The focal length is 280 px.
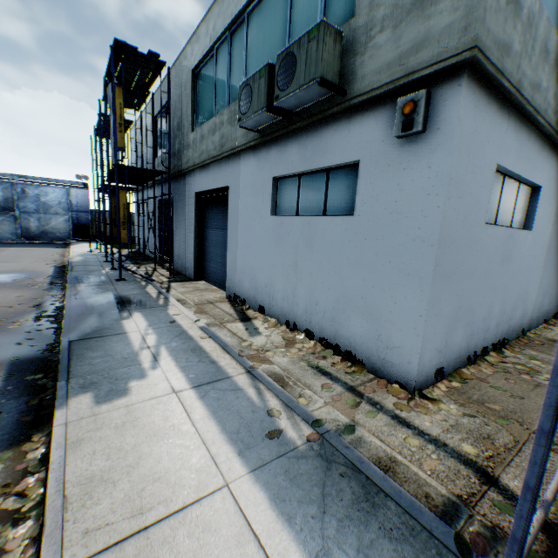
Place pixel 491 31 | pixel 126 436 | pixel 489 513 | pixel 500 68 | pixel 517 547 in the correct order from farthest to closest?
pixel 500 68, pixel 491 31, pixel 126 436, pixel 489 513, pixel 517 547

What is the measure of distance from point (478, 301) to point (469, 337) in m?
0.77

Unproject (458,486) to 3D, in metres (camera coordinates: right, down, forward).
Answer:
(1.93, 2.23, 3.00)

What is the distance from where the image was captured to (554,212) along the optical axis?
7.79 meters

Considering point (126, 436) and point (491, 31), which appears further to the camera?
point (491, 31)

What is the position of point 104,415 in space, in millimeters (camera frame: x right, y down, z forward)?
(-2342, 1828, 3738)

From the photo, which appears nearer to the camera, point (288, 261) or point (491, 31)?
point (491, 31)

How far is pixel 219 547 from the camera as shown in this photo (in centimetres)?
229

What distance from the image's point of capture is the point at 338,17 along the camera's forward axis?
5520 millimetres

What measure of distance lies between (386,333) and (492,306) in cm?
303

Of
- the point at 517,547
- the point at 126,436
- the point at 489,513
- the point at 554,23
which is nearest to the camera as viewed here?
the point at 517,547

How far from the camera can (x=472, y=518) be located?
2.66 m

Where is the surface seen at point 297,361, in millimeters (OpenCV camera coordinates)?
(378, 1660, 5621)

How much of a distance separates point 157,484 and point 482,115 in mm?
6498

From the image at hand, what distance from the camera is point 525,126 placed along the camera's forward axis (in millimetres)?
5391

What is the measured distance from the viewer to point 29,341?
621 centimetres

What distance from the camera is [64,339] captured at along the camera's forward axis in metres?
5.95

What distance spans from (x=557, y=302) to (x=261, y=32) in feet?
44.0

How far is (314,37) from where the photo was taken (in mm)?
4797

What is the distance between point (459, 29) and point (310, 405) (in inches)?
219

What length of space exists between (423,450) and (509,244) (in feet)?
16.6

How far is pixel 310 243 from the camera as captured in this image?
6.45 metres

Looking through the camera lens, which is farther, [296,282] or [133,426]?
[296,282]
